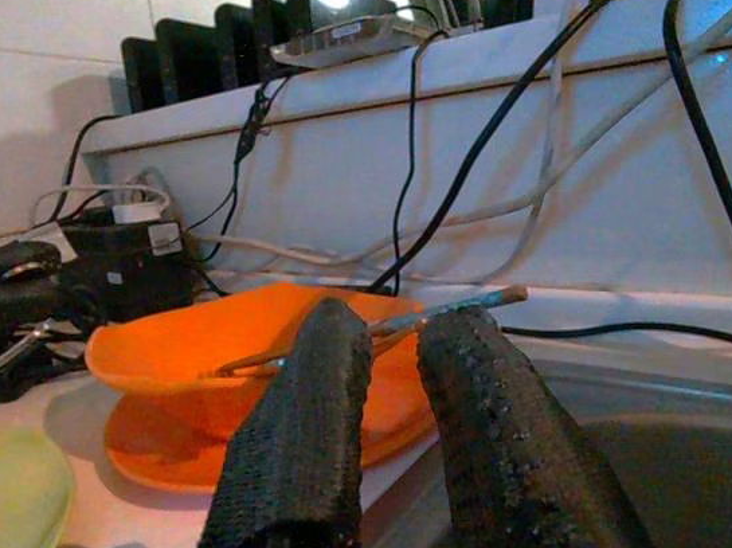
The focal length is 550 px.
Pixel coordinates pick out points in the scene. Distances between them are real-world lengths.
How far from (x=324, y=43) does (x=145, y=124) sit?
1.073 ft

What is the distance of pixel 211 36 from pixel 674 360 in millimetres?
625

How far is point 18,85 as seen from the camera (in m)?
0.673

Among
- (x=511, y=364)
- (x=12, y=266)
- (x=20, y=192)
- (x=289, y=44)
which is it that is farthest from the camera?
(x=20, y=192)

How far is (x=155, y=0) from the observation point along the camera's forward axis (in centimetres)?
80.7

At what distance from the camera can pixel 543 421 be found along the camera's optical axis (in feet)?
0.220

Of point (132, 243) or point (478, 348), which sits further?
point (132, 243)

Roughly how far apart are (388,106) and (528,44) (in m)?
0.123

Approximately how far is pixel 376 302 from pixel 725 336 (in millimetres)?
224

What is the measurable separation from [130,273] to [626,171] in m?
0.475

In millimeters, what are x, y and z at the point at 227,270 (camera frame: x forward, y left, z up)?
(611, 158, 4)

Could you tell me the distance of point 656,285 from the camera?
370 mm

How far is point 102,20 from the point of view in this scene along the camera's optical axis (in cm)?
75.0

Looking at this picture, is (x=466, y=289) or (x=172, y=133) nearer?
(x=466, y=289)

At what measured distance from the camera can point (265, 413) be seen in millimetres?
70

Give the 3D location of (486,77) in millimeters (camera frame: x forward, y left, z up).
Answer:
(394, -87, 143)

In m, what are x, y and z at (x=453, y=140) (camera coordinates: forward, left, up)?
(0.419, -0.067, 0.103)

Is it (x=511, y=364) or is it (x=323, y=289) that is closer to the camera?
(x=511, y=364)

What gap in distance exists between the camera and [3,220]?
67.2 centimetres

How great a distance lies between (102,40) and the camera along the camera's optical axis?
0.751 m

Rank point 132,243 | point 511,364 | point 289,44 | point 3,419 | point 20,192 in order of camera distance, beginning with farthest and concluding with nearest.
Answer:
1. point 20,192
2. point 132,243
3. point 289,44
4. point 3,419
5. point 511,364

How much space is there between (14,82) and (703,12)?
732 mm

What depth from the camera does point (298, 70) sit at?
1.628ft
